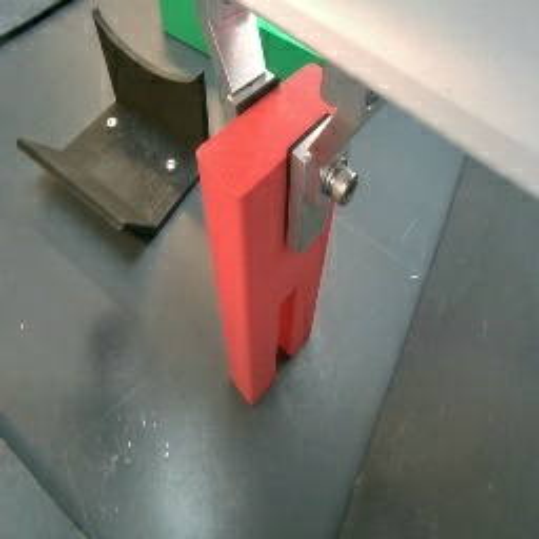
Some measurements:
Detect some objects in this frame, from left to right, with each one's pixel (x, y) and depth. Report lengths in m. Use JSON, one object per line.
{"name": "black curved holder", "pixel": [135, 163], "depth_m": 0.306}
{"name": "green block", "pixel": [285, 55], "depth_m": 0.336}

